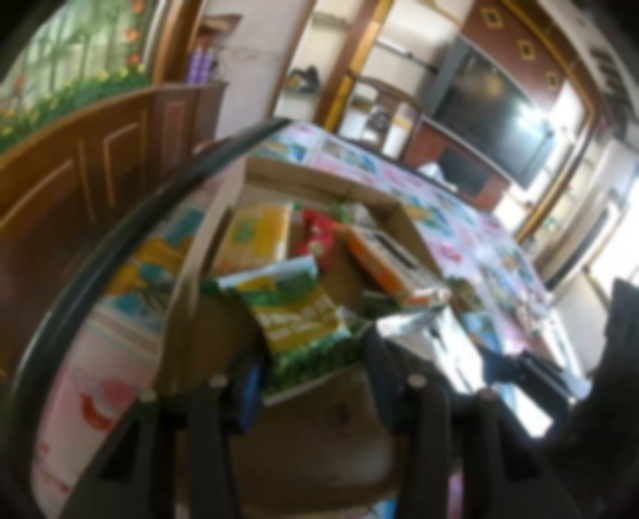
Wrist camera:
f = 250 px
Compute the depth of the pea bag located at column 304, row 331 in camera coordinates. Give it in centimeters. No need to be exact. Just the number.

10

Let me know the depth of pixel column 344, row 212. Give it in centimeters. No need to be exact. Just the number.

27

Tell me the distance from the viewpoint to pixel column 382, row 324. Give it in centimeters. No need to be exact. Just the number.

11

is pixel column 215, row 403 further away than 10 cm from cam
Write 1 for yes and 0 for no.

0

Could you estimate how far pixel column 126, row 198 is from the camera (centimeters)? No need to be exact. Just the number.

88

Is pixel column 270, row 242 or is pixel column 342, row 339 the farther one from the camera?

pixel column 270, row 242

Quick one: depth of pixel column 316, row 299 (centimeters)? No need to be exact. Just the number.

12

